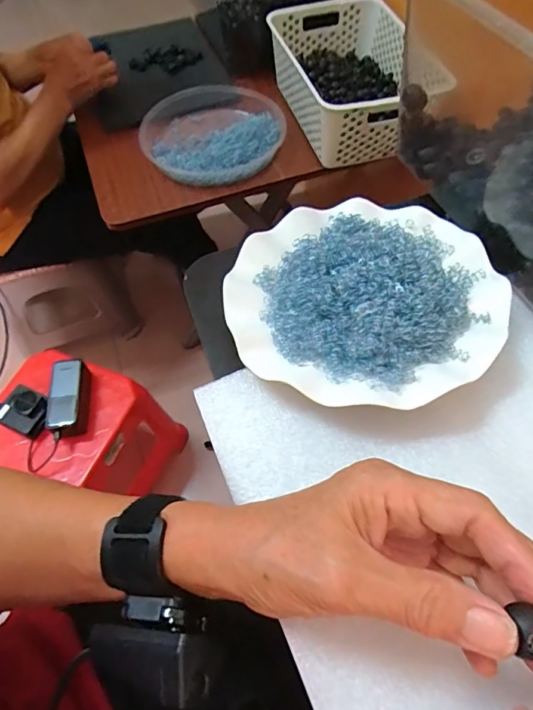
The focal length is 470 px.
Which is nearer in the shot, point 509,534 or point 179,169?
point 509,534

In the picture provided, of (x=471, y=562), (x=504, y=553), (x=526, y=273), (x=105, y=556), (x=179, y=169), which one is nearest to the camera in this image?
(x=504, y=553)

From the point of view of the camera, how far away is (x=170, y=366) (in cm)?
119.8

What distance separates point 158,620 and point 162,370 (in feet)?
3.242

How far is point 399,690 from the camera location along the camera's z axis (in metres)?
0.216

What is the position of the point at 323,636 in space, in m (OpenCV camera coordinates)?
(0.028, 0.139, 0.231)

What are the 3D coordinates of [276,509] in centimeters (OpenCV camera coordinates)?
(0.5, 7.1, 21.4)

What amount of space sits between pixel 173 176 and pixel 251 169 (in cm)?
12.3

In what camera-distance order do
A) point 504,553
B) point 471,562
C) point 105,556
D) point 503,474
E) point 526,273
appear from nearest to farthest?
point 504,553, point 471,562, point 105,556, point 503,474, point 526,273

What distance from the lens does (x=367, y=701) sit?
8.40 inches

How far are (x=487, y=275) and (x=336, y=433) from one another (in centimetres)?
15.4

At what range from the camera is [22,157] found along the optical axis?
74.4 centimetres

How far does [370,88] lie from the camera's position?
0.805 metres

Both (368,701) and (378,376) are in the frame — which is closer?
(368,701)

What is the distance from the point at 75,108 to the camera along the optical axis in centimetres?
80.1

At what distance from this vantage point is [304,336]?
30.1 cm

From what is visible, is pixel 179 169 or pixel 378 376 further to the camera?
pixel 179 169

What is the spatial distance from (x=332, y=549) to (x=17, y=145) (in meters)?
0.813

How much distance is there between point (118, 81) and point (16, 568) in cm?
84.1

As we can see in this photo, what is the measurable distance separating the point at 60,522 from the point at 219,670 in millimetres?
183

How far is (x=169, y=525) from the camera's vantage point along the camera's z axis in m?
0.228

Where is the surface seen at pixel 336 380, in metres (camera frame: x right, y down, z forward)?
(0.043, 0.015, 0.285)

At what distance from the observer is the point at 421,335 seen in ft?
0.934
